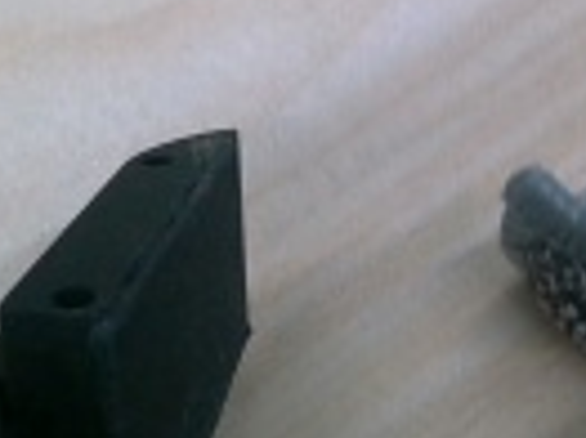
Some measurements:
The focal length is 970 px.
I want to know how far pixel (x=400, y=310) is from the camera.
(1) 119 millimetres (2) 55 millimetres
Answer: 1
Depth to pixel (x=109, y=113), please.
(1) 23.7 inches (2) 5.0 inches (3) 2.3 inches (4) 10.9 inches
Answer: 2
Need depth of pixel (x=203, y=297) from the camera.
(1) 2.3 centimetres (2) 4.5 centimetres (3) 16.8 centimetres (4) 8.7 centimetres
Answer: 4
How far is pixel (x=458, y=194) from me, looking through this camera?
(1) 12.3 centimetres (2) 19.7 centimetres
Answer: 1
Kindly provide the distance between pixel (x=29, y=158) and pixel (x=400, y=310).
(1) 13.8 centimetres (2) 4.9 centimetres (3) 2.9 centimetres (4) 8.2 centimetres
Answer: 2
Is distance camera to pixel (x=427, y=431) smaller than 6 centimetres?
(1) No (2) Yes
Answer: 1
